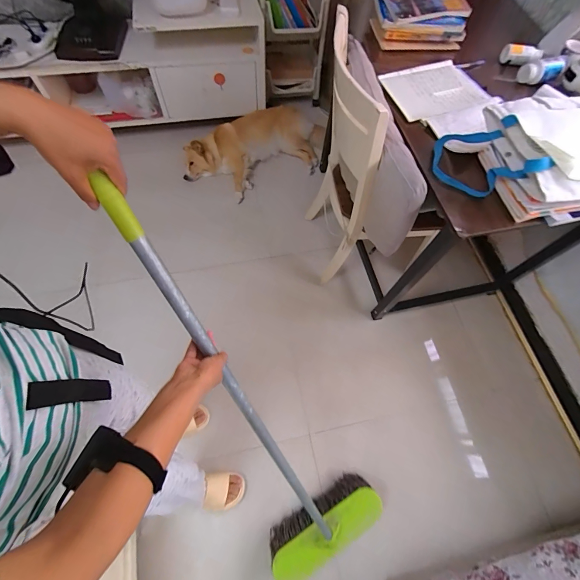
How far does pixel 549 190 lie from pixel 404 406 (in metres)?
0.826

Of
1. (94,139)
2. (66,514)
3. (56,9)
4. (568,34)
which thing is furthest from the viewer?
(56,9)

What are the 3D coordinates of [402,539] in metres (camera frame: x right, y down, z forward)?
(0.364, 0.805, 1.015)

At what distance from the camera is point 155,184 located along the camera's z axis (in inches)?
62.57

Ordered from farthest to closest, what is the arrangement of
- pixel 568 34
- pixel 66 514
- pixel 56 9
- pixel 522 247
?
pixel 56 9 > pixel 522 247 > pixel 568 34 > pixel 66 514

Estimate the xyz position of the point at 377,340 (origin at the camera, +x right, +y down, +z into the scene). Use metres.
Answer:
(0.359, 0.207, 1.291)

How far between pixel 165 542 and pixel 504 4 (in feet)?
7.171

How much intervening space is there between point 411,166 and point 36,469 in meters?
0.875

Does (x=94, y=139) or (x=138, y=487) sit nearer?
(x=138, y=487)

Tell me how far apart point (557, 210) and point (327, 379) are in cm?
82.5

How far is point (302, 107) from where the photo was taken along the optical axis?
1972 mm

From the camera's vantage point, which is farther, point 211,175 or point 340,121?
point 211,175

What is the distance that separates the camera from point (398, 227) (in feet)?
2.946

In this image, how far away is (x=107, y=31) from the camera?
158.1 cm

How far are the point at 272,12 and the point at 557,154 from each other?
5.244ft

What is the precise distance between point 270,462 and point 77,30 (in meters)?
2.124

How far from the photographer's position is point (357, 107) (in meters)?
0.754

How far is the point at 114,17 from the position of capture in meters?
1.568

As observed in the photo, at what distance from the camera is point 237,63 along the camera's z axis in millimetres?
1536

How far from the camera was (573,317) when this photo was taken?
1117 millimetres

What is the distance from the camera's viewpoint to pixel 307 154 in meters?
1.726

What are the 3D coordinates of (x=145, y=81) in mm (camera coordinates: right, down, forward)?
(-737, -1062, 1602)

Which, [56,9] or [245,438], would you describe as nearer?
[245,438]
